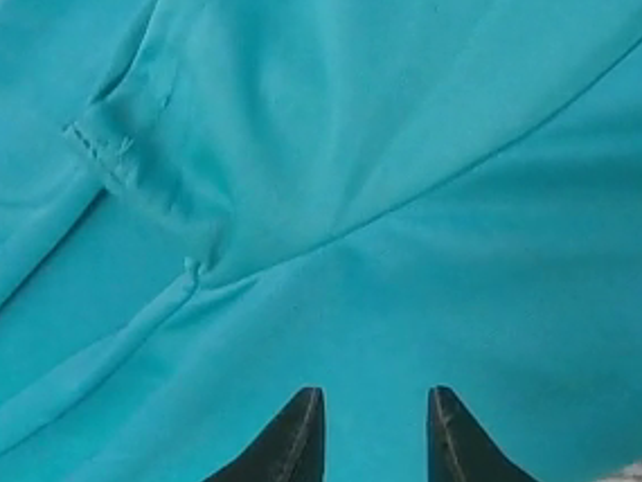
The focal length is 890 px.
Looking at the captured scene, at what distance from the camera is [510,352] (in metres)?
0.21

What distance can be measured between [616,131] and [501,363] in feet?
0.20

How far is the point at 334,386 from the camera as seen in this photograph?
0.24m

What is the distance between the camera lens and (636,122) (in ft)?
0.61

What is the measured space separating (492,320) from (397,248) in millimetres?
30

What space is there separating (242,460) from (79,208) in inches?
7.75

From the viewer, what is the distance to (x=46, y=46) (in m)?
0.30

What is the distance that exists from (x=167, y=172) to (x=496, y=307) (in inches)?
4.16

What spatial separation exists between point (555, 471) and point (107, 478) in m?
0.15

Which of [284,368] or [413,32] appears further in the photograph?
[284,368]

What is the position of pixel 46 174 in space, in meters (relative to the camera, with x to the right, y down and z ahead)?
(-0.091, -0.022, 0.303)

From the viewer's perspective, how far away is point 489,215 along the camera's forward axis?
20.6 centimetres

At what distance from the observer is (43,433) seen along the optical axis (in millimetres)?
305

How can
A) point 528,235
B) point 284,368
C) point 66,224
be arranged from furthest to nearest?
point 66,224
point 284,368
point 528,235

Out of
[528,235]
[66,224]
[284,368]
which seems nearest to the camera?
[528,235]

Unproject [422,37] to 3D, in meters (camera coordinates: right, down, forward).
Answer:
(0.024, -0.048, 0.213)

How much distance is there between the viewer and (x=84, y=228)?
0.962ft

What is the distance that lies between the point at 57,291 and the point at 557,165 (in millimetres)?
180

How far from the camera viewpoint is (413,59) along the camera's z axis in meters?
0.21

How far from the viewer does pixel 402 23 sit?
21.6cm

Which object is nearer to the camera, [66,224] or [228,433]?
[228,433]

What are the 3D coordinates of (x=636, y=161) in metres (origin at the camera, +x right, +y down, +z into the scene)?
(0.067, -0.017, 0.186)
